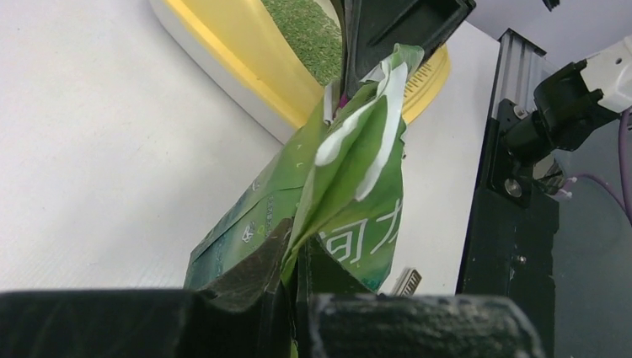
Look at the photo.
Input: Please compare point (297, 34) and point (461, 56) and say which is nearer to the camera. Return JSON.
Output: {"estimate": "point (297, 34)"}
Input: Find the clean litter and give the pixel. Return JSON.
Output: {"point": [295, 20]}
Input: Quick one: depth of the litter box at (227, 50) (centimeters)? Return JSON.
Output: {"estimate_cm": 35.9}
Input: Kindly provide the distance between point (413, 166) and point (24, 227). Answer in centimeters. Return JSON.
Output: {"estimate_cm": 42.6}
